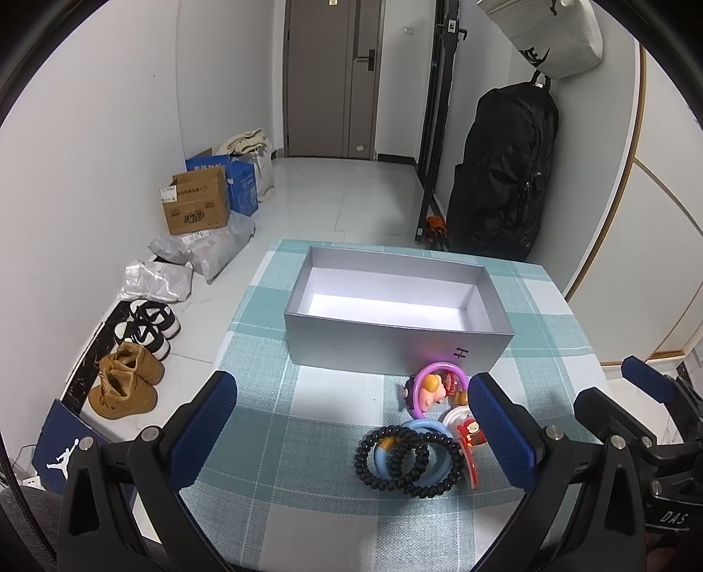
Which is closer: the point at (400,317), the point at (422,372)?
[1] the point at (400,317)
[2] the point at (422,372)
2
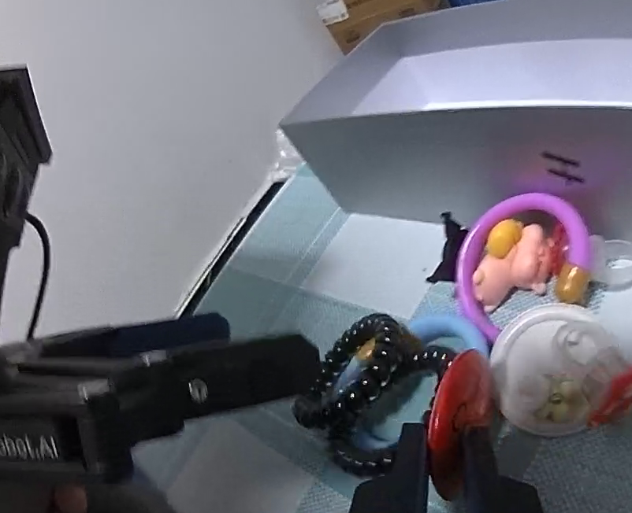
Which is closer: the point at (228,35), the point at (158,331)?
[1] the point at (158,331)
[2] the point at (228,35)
1
